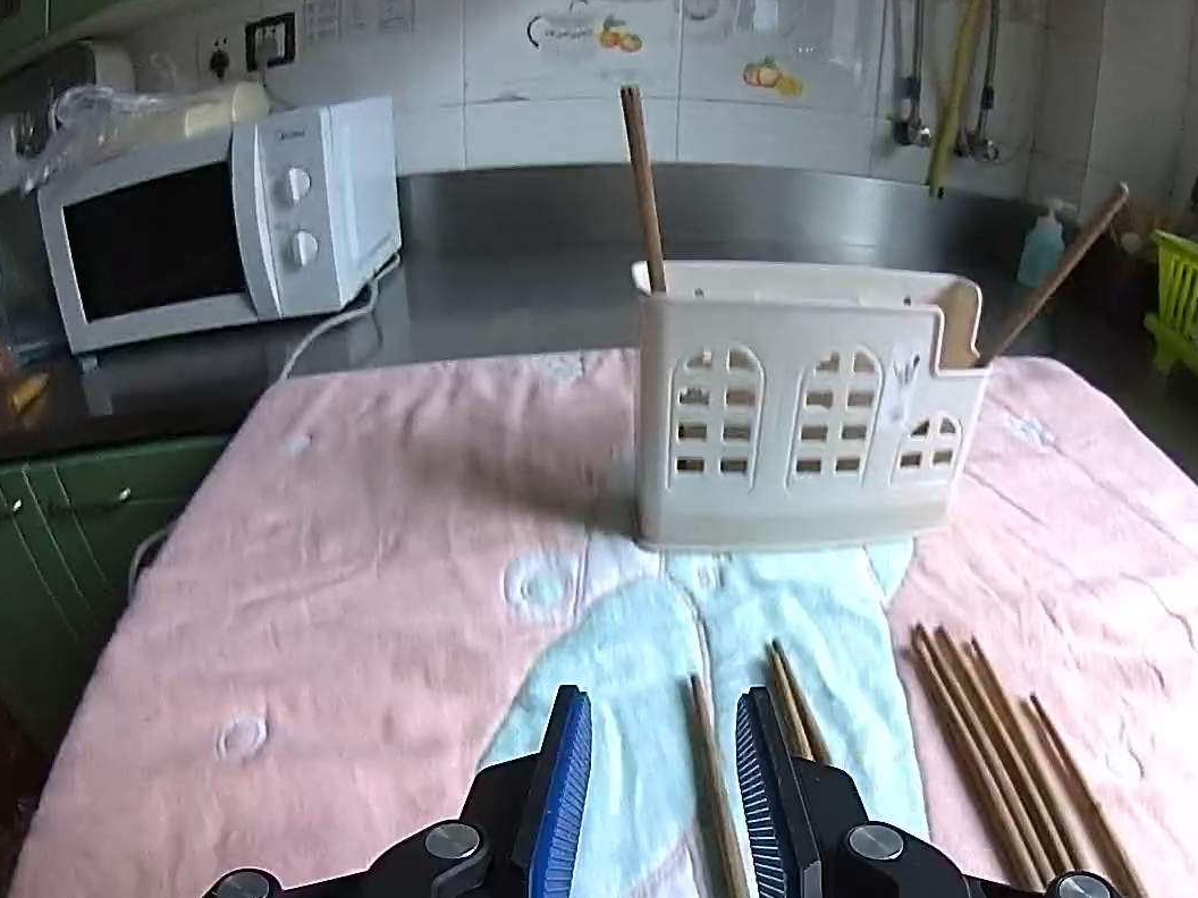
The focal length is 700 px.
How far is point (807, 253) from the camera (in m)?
1.035
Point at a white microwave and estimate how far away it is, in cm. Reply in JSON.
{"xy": [275, 214], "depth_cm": 63.0}
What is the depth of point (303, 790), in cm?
24.8
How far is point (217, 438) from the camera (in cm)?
60.1
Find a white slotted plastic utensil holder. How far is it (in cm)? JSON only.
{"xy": [804, 399], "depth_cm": 33.6}
